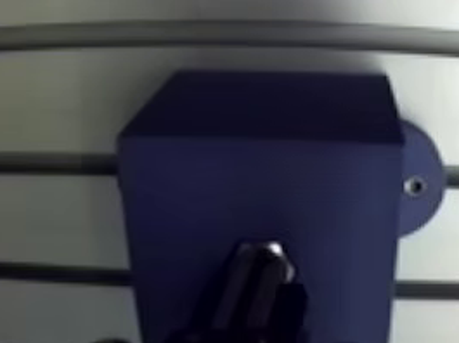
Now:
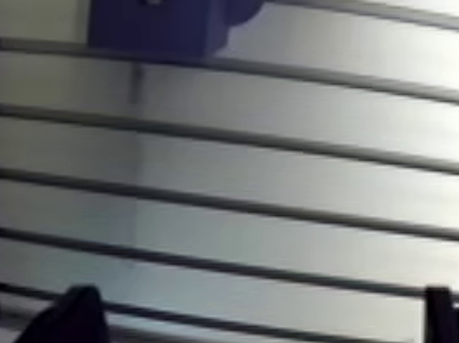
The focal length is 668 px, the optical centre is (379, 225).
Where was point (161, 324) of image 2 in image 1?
out of view
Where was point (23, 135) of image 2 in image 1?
out of view
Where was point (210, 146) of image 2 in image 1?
out of view
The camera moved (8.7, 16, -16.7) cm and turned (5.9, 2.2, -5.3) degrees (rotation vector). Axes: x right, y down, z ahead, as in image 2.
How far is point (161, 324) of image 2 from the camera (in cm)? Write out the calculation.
Same point in image 1: out of view, so can't triangulate
Estimated depth: about 50.3 cm
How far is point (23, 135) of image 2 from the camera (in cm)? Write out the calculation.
Same point in image 1: out of view, so can't triangulate
Estimated depth: about 44.1 cm
